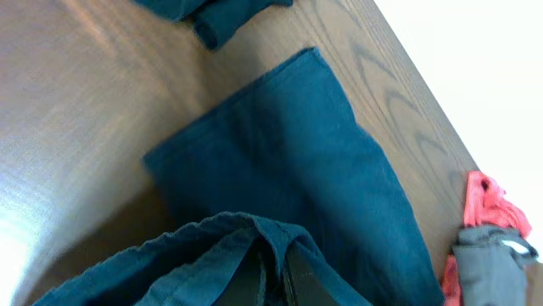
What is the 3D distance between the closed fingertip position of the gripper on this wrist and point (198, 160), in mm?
194

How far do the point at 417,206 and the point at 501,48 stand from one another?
271 mm

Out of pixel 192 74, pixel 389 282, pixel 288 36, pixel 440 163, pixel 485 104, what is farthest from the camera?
pixel 440 163

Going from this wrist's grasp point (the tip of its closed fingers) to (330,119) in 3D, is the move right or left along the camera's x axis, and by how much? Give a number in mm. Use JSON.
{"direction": "right", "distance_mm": 77}

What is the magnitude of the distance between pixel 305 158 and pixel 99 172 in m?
0.22

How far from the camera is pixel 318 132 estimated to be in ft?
1.18

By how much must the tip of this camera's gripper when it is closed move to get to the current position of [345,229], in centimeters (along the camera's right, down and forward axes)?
(10.1, 7.1, 28.5)

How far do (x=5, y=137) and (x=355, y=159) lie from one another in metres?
0.37

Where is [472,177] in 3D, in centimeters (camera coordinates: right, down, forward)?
(42.3, 5.1, 58.1)

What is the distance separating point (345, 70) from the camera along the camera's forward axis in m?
0.39

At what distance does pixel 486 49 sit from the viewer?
1.336ft

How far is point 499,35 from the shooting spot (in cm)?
38.5

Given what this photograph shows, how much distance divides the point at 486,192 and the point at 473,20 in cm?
39.4

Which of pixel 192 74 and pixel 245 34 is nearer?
pixel 192 74

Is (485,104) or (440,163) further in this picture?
(440,163)

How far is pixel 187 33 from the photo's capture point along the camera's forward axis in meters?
0.27

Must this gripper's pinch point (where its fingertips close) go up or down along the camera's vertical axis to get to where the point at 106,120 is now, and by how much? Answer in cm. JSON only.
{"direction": "up", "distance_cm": 6.2}

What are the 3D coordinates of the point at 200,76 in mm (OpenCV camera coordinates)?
(-74, -77, 279)

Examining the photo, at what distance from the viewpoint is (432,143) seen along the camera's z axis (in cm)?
51.2

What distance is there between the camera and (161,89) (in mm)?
258

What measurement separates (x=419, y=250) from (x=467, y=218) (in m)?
0.18

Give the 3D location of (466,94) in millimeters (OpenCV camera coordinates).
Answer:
(342, -103, 485)

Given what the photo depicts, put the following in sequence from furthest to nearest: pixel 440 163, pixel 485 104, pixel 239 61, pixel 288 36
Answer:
1. pixel 440 163
2. pixel 485 104
3. pixel 288 36
4. pixel 239 61

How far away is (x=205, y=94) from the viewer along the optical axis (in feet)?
0.92

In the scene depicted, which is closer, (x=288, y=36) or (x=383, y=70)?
(x=288, y=36)

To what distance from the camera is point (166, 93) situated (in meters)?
0.26

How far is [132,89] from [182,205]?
0.377 feet
